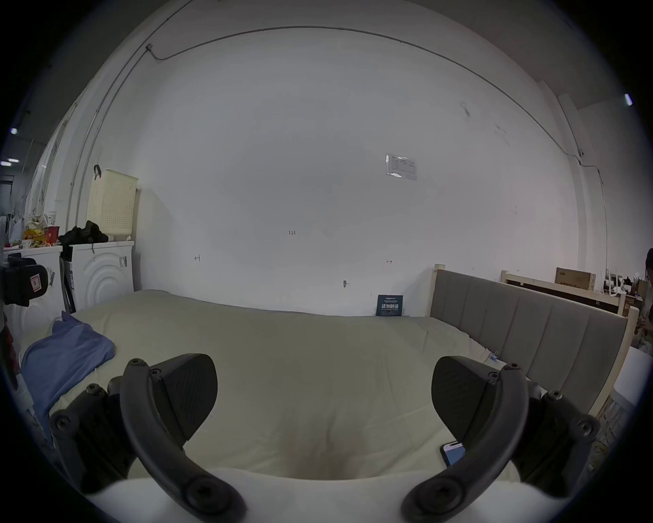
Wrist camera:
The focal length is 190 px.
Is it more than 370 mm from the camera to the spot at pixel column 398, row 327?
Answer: yep
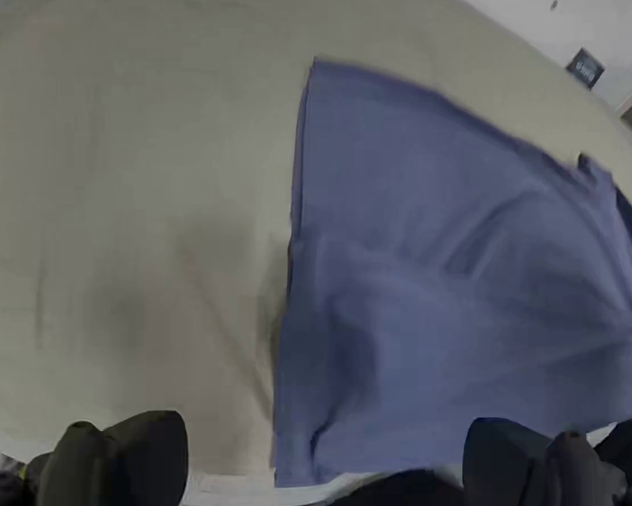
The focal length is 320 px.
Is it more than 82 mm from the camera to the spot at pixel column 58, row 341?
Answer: yep
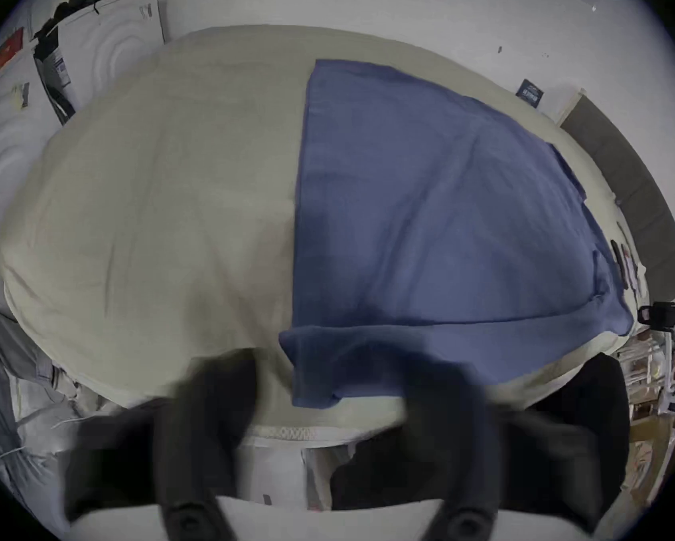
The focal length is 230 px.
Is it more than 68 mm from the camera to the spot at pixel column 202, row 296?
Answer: yep
